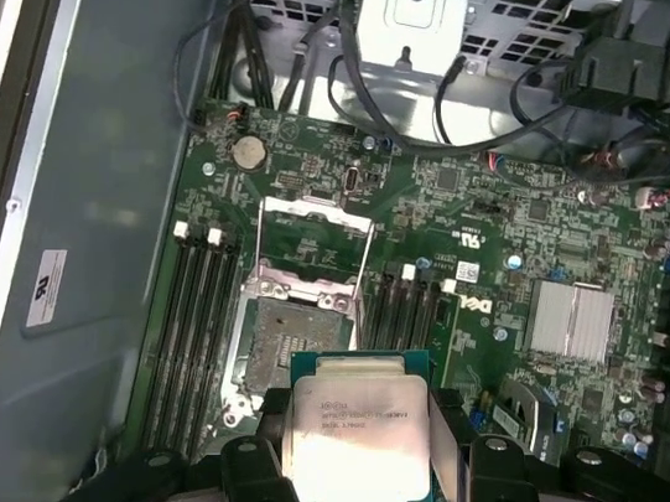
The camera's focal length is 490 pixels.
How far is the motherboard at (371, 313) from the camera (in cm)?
29.6
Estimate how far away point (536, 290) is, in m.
0.291
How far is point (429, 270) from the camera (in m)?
0.281
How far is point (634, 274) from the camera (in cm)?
29.7
